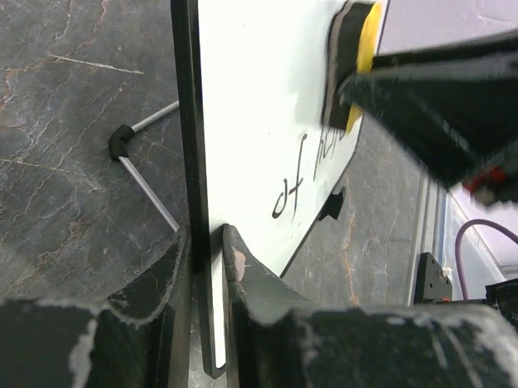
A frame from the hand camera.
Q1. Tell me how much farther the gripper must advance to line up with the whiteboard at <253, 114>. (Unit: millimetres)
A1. 27 millimetres

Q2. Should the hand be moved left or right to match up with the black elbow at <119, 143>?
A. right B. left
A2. B

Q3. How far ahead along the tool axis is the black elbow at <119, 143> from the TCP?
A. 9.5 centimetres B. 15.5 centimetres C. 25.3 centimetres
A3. A

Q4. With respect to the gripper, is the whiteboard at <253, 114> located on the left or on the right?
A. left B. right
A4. B

